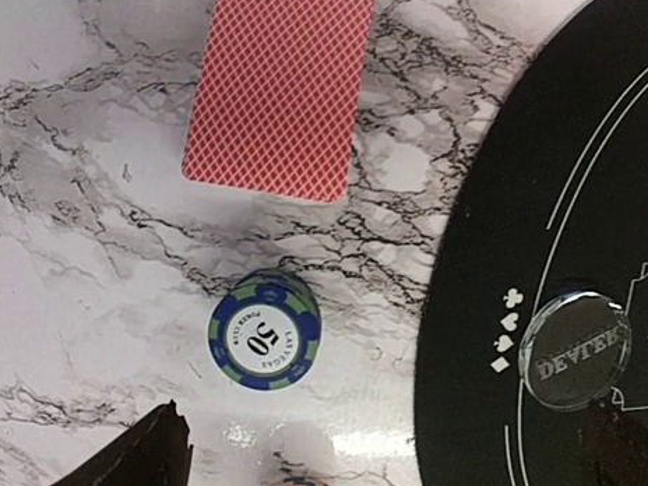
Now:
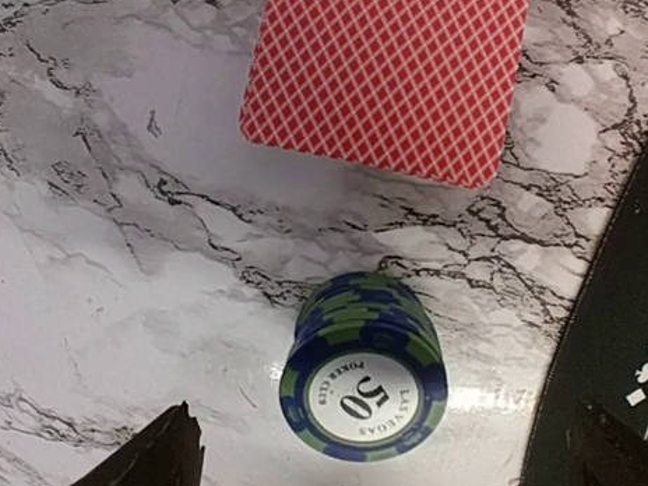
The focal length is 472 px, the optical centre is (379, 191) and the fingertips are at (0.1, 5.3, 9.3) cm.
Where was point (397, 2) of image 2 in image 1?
[274, 86]
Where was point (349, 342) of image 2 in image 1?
[249, 298]
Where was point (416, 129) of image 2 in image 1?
[290, 166]
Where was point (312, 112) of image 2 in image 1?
[225, 159]
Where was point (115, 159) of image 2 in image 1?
[100, 198]
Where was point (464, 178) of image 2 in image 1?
[323, 195]
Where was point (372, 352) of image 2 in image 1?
[264, 304]
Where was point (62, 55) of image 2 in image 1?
[62, 126]
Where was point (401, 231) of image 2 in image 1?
[292, 238]
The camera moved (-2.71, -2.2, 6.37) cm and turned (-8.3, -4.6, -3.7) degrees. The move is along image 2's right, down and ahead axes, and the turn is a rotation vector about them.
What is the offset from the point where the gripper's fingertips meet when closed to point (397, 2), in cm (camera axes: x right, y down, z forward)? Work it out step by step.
Match in image 1: (274, 86)
Lens distortion: small
Corrected for the turn = (274, 86) rotated by (8.3, 4.6, 3.7) degrees = (319, 8)
Disparity in x = 319 - 397 = -78 px
Pixels from centre = 319 - 379 = -60 px
Depth = (focal length * move right - pixels from centre * move ahead) / disparity = (472 * (-2.71) - (-60) * 6.37) / (-78) = (-1279.12 - (-382.2)) / (-78) = -896.92 / (-78) = 11.5 cm
Right of the camera ≈ 0.5 cm
Down from the camera ≈ -4.9 cm
Offset = (right, down, depth) - fingertips = (0.5, -4.9, 11.5) - (0.1, 5.3, 9.3) = (0.4, -10.2, 2.2) cm
If I closed now, would that point be between the fingertips? no
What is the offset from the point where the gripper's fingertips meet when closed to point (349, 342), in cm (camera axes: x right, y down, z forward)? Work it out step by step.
Match in image 1: (249, 298)
Lens distortion: small
Corrected for the turn = (249, 298) rotated by (8.3, 4.6, 3.7) degrees = (287, 220)
Disparity in y = 220 - 342 = -122 px
Pixels from centre = 220 - 191 = 29 px
Depth = (focal length * move down - pixels from centre * move ahead) / disparity = (472 * (-2.2) - 29 * 6.37) / (-122) = (-1038.4 - 184.73) / (-122) = -1223.13 / (-122) = 10.0 cm
Right of the camera = (x - centre x) * depth / focal length = (349 - 379) * 10.0 / 472 = -0.6 cm
Down from the camera = (y - centre y) * depth / focal length = (342 - 191) * 10.0 / 472 = 3.2 cm
Offset = (right, down, depth) - fingertips = (-0.6, 3.2, 10.0) - (0.1, 5.3, 9.3) = (-0.7, -2.1, 0.7) cm
If I closed now, would that point be between the fingertips? maybe
